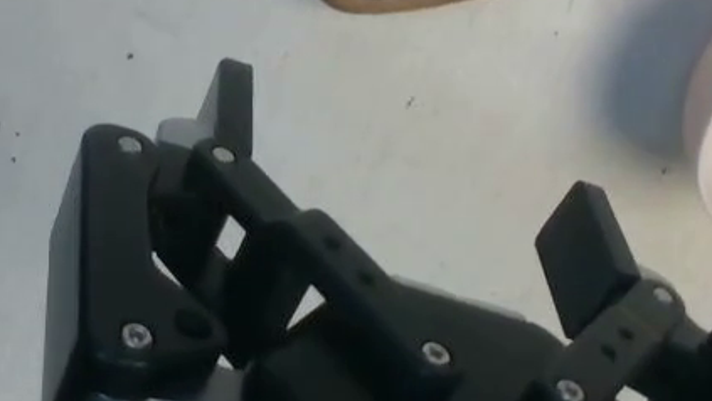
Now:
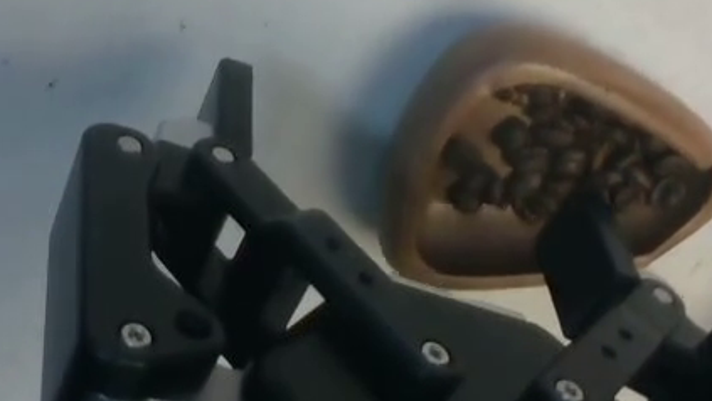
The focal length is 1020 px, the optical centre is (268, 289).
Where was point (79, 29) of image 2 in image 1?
out of view
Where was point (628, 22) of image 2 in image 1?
out of view
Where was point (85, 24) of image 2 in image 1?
out of view
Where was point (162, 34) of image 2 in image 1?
out of view
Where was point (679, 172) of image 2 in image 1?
out of view
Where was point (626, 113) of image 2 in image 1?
out of view
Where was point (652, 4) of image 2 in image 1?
out of view
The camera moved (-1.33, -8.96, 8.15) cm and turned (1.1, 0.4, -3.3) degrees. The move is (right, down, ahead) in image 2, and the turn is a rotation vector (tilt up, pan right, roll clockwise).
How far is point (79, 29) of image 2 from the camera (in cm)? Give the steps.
Match in image 1: out of view, so can't triangulate
Depth by eye ≈ 25.8 cm
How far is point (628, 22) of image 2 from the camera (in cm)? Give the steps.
Match in image 1: out of view, so can't triangulate
Depth by eye ≈ 26.6 cm
